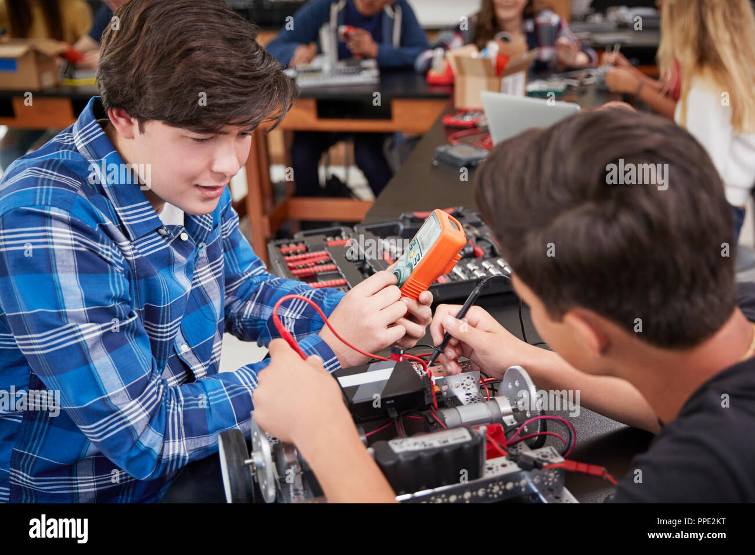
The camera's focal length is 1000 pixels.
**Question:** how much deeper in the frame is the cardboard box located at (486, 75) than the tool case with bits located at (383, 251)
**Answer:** 1.08 m

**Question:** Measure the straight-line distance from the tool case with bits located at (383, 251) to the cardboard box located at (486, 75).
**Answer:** 1.25 m

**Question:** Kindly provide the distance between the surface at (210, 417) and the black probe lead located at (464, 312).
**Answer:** 0.41 m

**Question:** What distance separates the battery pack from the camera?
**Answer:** 1.22 m

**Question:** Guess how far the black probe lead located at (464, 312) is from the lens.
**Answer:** 1.51 m

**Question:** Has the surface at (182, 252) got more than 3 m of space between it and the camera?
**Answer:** no

